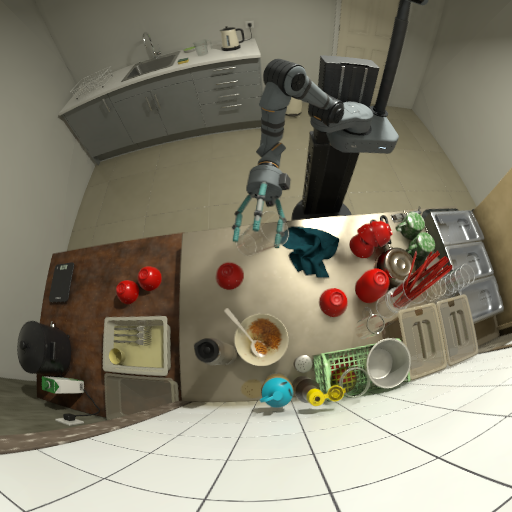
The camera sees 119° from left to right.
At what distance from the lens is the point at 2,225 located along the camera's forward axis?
118.2cm

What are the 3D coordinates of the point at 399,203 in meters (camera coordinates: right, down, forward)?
(1.291, -0.472, 1.924)

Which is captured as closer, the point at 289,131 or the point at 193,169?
the point at 193,169

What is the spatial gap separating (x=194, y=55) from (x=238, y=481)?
2.678 m

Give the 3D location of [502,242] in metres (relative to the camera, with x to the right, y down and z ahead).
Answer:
(1.057, -0.058, 0.676)

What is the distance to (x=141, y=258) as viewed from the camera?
1.060 m

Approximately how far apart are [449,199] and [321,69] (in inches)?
81.18

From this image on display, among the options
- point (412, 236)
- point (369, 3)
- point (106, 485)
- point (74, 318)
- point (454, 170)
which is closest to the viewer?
point (106, 485)

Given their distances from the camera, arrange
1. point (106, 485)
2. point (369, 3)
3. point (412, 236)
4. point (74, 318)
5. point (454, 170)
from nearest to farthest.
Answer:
1. point (106, 485)
2. point (412, 236)
3. point (74, 318)
4. point (369, 3)
5. point (454, 170)

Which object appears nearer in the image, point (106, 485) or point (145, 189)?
point (106, 485)

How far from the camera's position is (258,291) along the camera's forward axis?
2.864 feet

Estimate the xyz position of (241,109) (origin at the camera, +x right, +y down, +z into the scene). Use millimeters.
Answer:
(-144, -1459, 2154)

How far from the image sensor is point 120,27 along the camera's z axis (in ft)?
4.749

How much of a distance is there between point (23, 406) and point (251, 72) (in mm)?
2749

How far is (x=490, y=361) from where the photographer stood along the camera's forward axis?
0.379 meters

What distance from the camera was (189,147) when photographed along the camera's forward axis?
2.414m

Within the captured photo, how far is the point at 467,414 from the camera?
0.187 m

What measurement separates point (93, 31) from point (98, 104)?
3.020ft

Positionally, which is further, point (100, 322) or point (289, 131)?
point (289, 131)

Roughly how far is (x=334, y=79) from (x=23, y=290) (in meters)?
2.514

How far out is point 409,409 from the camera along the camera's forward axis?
307 mm

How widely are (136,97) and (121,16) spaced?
39.64 inches

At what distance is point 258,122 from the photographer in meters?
2.387
